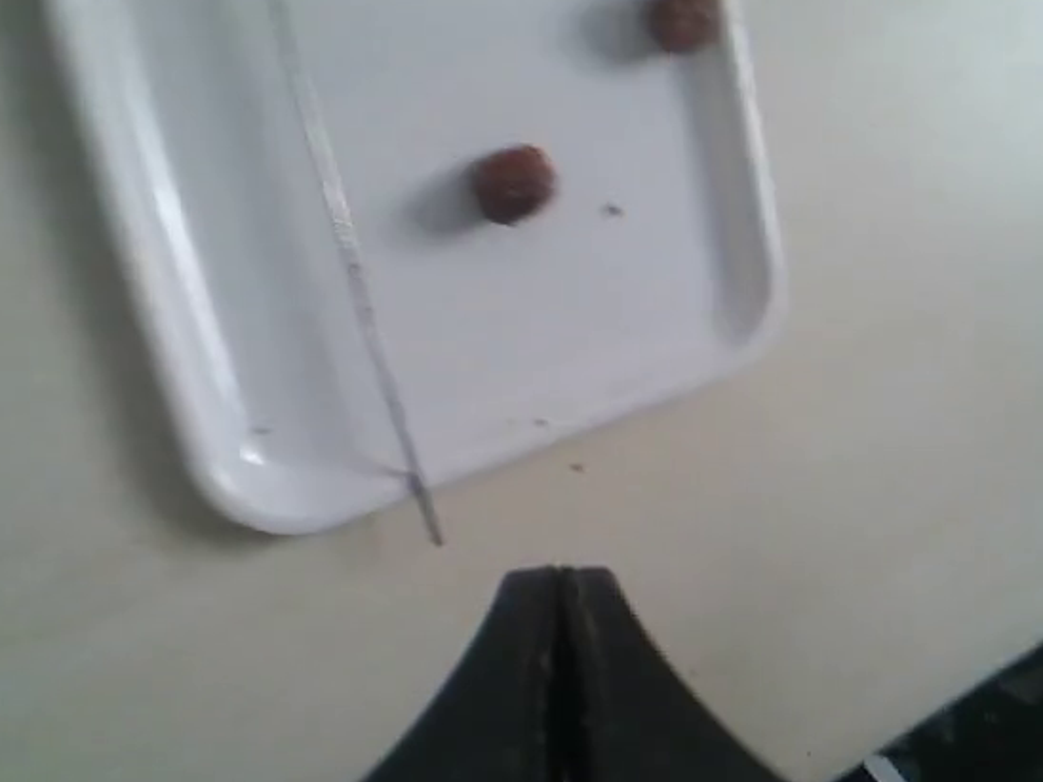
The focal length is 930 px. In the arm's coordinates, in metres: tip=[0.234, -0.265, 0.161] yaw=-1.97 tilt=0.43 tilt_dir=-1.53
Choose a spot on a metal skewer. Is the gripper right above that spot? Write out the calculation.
Metal skewer: at (305, 90)
Going straight down, the gripper lands at: (328, 401)
Offset right in the image ≈ -0.002 m
Offset up in the image ≈ 0.087 m
Image right, in the arm's axes = (cos(yaw), sin(yaw)) = (cos(-1.97), sin(-1.97)) = (-0.389, -0.921)
Image up, in the arm's axes = (-sin(yaw), cos(yaw)) = (0.921, -0.389)
Move = offset right * image right + offset up * image up = -0.002 * (-0.389, -0.921) + 0.087 * (0.921, -0.389) = (0.081, -0.032) m
Goal = tip + move = (0.234, -0.265) + (0.081, -0.032) = (0.315, -0.297) m
Length of the move = sqrt(0.081^2 + (-0.032)^2) = 0.087 m
Lined up (within 0.02 m)? 0.087 >= 0.02, so no
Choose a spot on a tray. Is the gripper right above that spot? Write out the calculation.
Tray: at (533, 332)
Going straight down, the gripper lands at: (328, 401)
Offset right in the image ≈ 0.064 m
Offset up in the image ≈ 0.018 m
Image right, in the arm's axes = (cos(yaw), sin(yaw)) = (cos(-1.97), sin(-1.97)) = (-0.389, -0.921)
Image up, in the arm's axes = (-sin(yaw), cos(yaw)) = (0.921, -0.389)
Move = offset right * image right + offset up * image up = 0.064 * (-0.389, -0.921) + 0.018 * (0.921, -0.389) = (-0.008, -0.066) m
Goal = tip + move = (0.234, -0.265) + (-0.008, -0.066) = (0.226, -0.331) m
Length of the move = sqrt((-0.008)^2 + (-0.066)^2) = 0.066 m
Lined up (within 0.02 m)? 0.066 >= 0.02, so no
